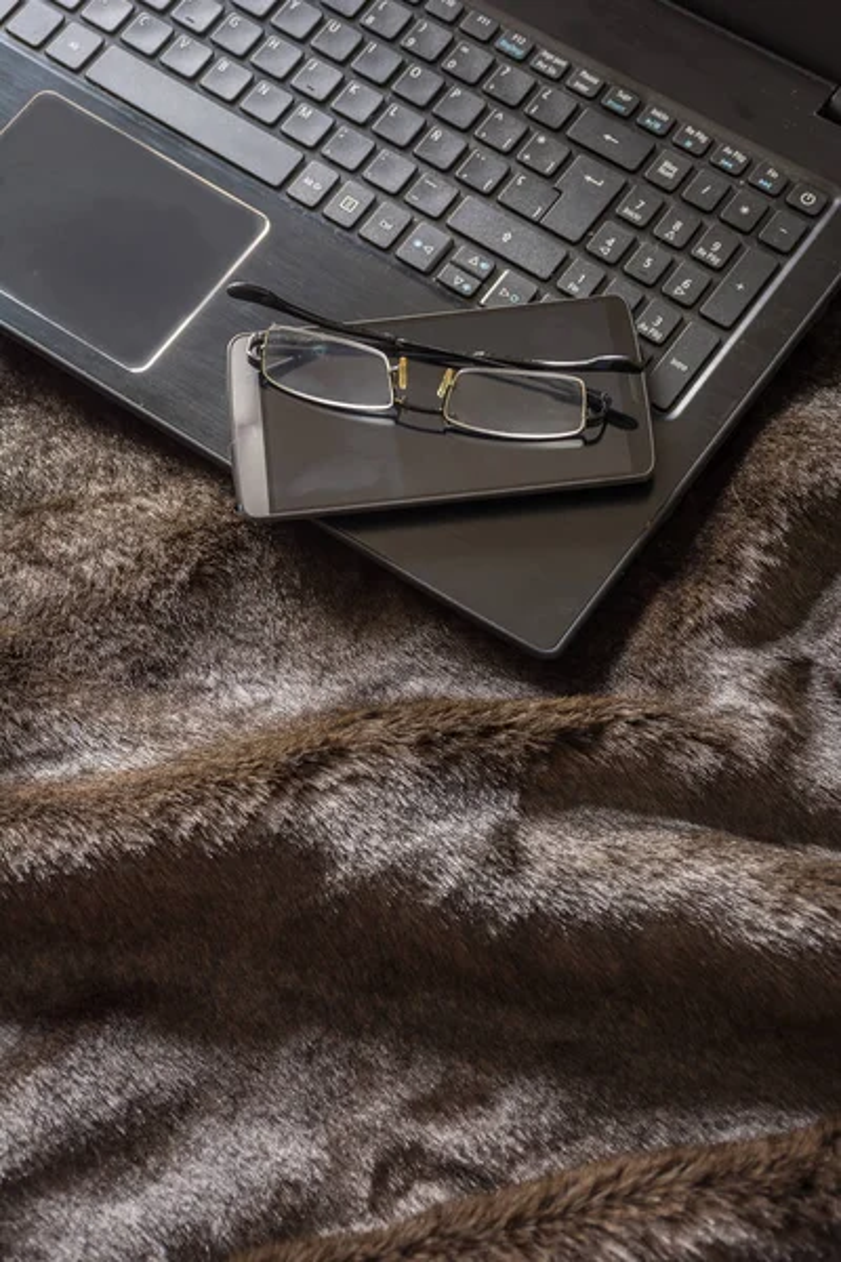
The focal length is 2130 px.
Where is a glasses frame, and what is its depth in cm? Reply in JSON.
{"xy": [438, 358], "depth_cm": 74.6}
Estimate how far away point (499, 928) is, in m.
0.69
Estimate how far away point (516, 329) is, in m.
0.75
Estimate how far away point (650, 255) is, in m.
0.76
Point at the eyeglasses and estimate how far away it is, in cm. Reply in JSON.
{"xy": [459, 388], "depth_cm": 74.4}
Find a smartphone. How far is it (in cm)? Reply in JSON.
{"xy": [423, 457], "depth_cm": 73.5}
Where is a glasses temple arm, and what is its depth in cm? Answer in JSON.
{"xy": [417, 348], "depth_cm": 74.5}
